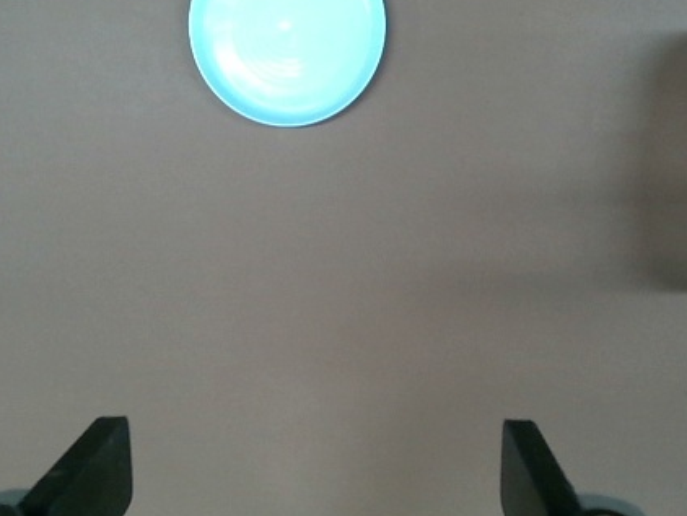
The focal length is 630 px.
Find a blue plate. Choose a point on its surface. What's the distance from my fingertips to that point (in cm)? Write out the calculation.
Where the fingertips would meet: pixel (315, 455), depth ≈ 16.4 cm
Blue plate: pixel (287, 23), depth ≈ 60.3 cm
Forward = object depth - fingertip depth = 60.3 - 16.4 = 43.9 cm
Right of the fingertips ≈ -5.4 cm
Down from the fingertips ≈ -24.7 cm
Straight-line distance = √(forward² + right² + down²) = √(43.9² + (-5.4)² + (-24.7)²) = 50.7 cm
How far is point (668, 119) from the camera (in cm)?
61.1
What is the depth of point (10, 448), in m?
0.69
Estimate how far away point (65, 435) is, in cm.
68.3
